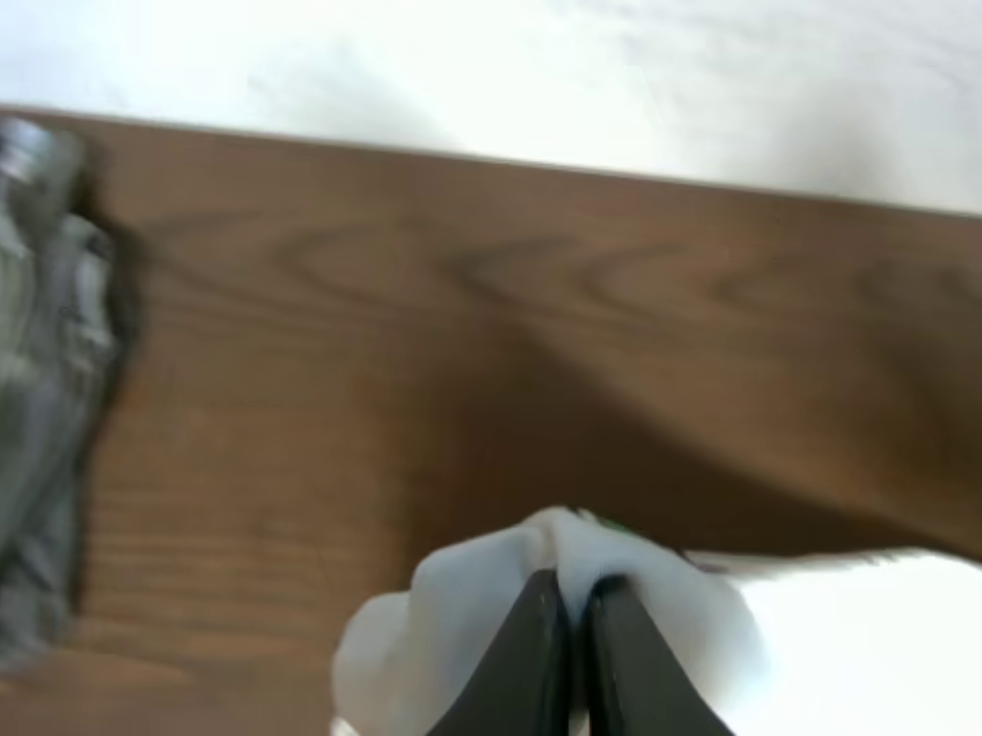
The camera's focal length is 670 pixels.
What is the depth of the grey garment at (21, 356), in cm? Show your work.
True size ≈ 27.3 cm
Opposite edges: (7, 665), (33, 128)
Size in the image = √((33 - 7)² + (665 - 128)²) = 538 px
Distance = focal length · true size / size in the image = 670 · 27.3 / 538 = 34.0 cm
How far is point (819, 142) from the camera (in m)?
0.523
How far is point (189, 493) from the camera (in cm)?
35.9
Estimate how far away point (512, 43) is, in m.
0.421
